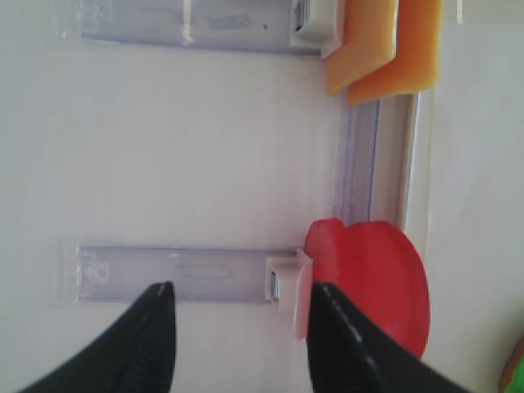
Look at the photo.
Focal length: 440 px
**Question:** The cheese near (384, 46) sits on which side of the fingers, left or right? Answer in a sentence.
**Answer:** Compared with the jaws, the cheese near (384, 46) is off to the right.

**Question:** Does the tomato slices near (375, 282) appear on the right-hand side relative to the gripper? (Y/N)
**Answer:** Y

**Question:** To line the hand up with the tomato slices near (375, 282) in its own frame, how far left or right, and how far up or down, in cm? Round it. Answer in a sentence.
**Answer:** Move the gripper 6 cm to the right and 4 cm down.

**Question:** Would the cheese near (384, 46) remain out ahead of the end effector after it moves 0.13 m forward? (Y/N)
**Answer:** N

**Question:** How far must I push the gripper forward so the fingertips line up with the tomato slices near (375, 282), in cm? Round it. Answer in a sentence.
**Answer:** The tomato slices near (375, 282) lies ahead of the gripper tips, along the gripper axis, by 8 cm.

